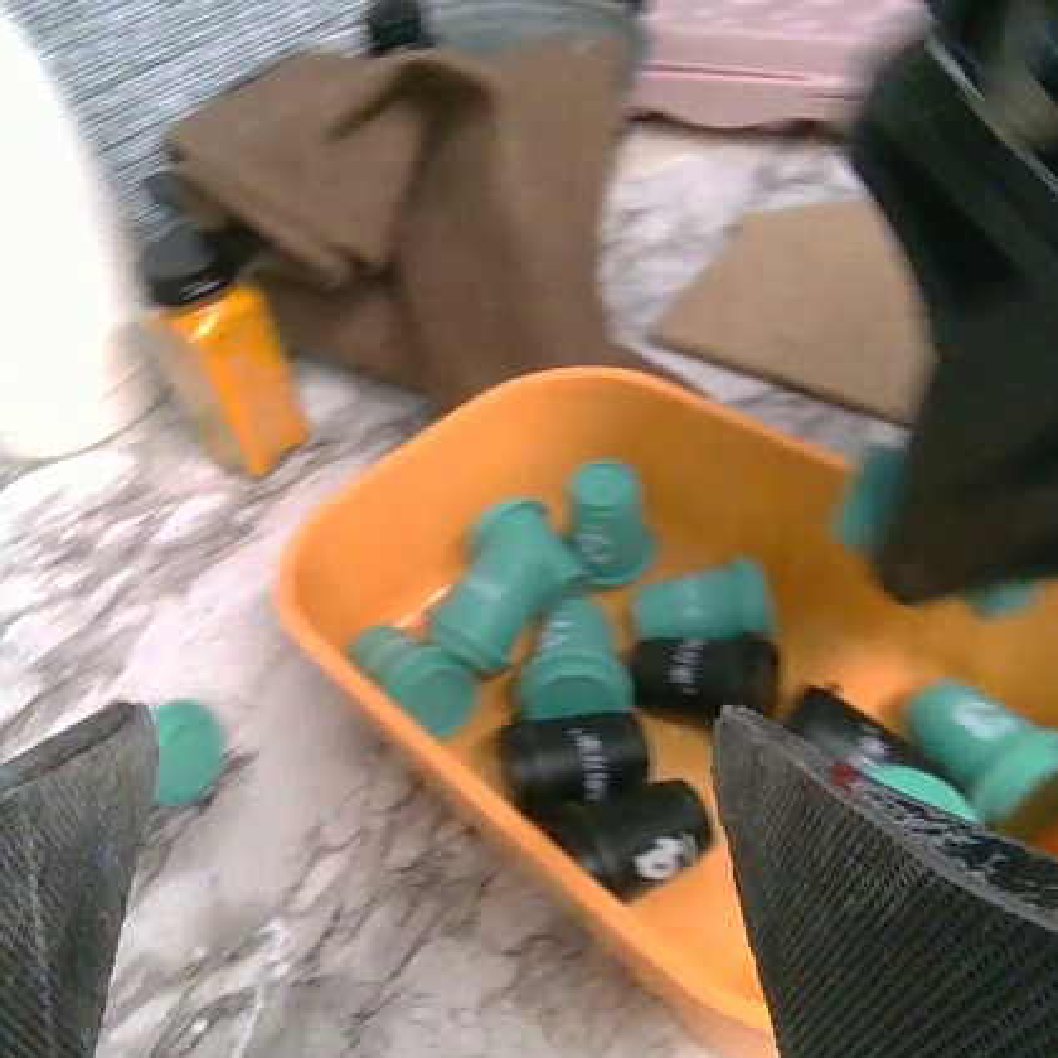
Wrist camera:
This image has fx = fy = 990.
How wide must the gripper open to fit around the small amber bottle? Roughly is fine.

6 centimeters

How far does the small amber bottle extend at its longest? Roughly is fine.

11 centimeters

